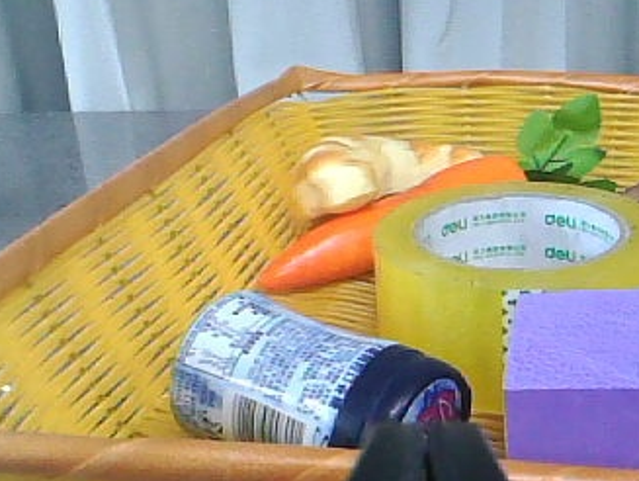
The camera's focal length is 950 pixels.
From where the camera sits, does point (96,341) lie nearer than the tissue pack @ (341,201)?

I can't answer that: there isn't a tissue pack in the photo.

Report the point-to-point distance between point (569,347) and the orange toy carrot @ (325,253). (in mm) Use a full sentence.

Measured in 3D, the distance from point (569,347) to the orange toy carrot @ (325,253) is 199 millimeters.

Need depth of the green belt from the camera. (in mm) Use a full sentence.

I can't see the green belt here.

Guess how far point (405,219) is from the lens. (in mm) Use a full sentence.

From the lens, point (405,219) is about 376 millimeters away.

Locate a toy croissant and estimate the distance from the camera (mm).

(354,169), 442 millimeters

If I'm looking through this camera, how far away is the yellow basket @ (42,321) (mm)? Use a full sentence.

From the lens, the yellow basket @ (42,321) is about 316 millimeters away.

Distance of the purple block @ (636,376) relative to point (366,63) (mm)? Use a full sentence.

A straight line from point (366,63) to the purple block @ (636,376) would be 567 millimeters long.

